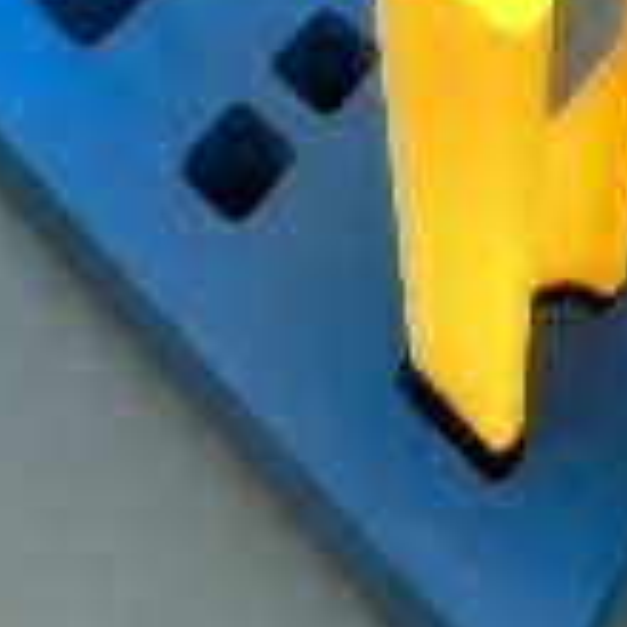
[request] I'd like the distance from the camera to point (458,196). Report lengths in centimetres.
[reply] 14.1 centimetres
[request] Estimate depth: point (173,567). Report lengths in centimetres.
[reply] 24.5 centimetres
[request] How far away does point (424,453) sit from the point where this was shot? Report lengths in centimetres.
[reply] 19.2 centimetres
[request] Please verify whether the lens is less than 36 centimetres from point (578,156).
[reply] yes
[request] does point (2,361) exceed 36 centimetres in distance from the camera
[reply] no
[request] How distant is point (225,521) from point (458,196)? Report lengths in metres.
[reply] 0.128 metres
